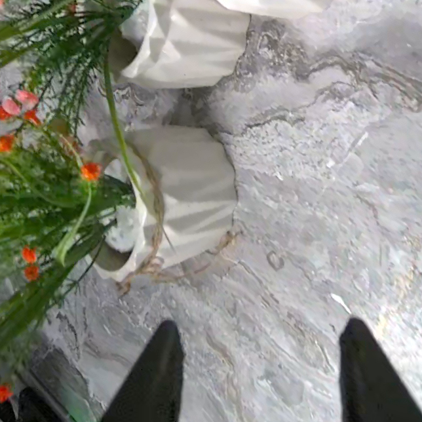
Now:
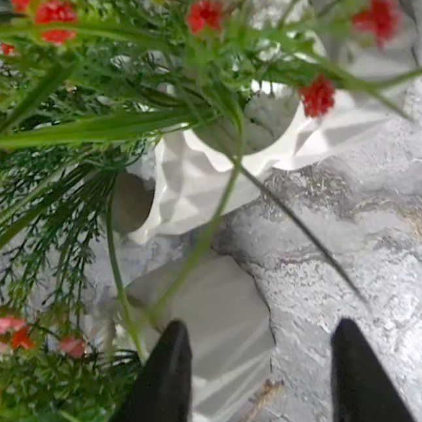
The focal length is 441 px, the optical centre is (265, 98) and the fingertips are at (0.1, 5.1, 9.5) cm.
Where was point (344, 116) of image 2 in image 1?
out of view
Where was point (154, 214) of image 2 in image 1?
[144, 49]
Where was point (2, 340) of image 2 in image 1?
[17, 118]
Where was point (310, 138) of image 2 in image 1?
out of view
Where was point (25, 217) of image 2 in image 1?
[39, 41]
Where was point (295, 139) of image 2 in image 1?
out of view
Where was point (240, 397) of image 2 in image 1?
[205, 230]
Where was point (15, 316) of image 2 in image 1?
[30, 95]
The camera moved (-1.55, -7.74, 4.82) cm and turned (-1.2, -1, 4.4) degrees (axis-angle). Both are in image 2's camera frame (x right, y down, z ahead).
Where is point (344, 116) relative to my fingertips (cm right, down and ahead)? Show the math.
In image 1: out of view, so can't triangulate
Estimated depth ≈ 16.2 cm
Right of the camera = (x − centre x) × depth / focal length = (344 − 265) × 16.2 / 441 = 2.9 cm
Down from the camera = (y − centre y) × depth / focal length = (116 − 98) × 16.2 / 441 = 0.7 cm
From the fingertips = (right, down, depth) − fingertips = (2.9, 0.7, 16.2) − (0.1, 5.1, 9.5) = (2.8, -4.4, 6.7) cm
Between the fingers? no
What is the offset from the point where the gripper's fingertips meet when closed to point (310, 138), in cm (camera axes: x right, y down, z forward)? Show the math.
In image 1: out of view, so can't triangulate
Estimated depth ≈ 15.9 cm
Right of the camera = (x − centre x) × depth / focal length = (310 − 265) × 15.9 / 441 = 1.6 cm
Down from the camera = (y − centre y) × depth / focal length = (138 − 98) × 15.9 / 441 = 1.4 cm
From the fingertips = (right, down, depth) − fingertips = (1.6, 1.4, 15.9) − (0.1, 5.1, 9.5) = (1.5, -3.7, 6.4) cm
Between the fingers? no
